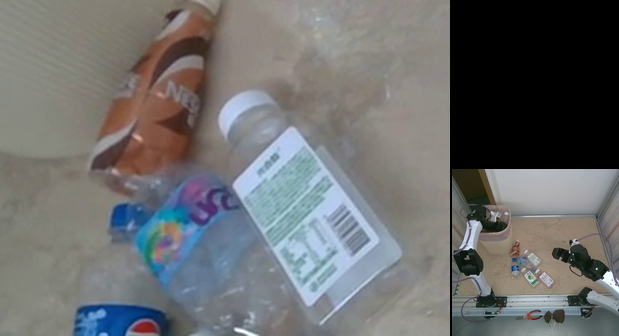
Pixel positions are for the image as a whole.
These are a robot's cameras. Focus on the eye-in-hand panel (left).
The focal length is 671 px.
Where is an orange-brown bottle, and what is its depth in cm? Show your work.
Pixel: (155, 97)
Edge pixels: (129, 73), (201, 102)
Size in the image = √((201 − 129)² + (102 − 73)²) = 78 px
Actual size ≈ 5.4 cm
Depth = focal length × actual size / size in the image = 671 × 5.4 / 78 = 46.5 cm
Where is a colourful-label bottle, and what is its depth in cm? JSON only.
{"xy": [199, 251], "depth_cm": 38.9}
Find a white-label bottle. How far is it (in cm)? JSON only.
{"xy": [301, 207], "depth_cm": 36.8}
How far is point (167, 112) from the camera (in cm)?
45.6
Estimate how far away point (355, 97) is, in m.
0.42
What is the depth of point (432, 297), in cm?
35.2
